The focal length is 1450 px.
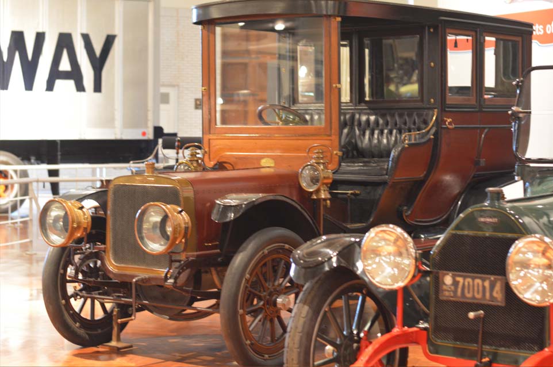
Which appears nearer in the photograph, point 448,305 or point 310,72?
point 448,305

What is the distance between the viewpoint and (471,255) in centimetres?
533

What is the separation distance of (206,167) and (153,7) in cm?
1206

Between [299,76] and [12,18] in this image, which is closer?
[299,76]

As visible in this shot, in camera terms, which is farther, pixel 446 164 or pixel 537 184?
pixel 446 164

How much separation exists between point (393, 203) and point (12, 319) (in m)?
2.67

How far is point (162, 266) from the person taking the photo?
24.7 ft

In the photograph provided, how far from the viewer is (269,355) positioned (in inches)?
294

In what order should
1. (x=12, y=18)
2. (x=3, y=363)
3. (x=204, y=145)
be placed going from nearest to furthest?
(x=3, y=363)
(x=204, y=145)
(x=12, y=18)

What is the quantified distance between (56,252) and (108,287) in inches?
20.5

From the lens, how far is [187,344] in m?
8.55

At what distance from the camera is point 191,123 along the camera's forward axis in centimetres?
3100

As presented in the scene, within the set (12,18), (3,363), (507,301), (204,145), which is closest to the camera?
(507,301)

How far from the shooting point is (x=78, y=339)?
8360mm

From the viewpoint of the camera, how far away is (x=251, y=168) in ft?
28.7

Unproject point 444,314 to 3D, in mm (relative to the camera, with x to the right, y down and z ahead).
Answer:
(634, 493, 5462)

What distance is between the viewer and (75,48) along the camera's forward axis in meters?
20.3

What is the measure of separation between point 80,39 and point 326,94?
479 inches

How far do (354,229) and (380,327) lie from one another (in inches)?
119

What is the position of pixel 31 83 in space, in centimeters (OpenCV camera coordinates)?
(-338, -139, 2000)

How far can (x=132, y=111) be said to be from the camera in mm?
21044

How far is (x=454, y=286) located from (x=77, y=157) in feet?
51.9

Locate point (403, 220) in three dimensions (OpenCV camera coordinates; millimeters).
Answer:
(840, 245, 9555)
